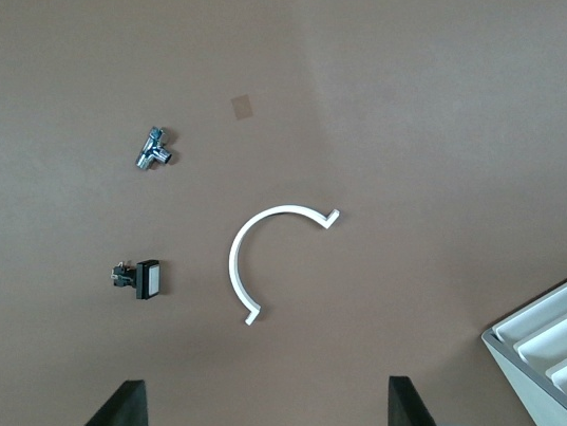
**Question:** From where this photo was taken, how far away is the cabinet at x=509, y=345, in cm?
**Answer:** 52.8 cm.

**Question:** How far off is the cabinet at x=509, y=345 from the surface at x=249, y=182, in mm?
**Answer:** 414 mm.

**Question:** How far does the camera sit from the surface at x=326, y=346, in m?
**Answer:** 0.578 m.

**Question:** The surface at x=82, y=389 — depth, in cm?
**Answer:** 60.0 cm.

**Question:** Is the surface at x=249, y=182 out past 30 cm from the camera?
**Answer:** Yes.

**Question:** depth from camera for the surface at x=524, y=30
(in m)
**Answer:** 0.540 m.

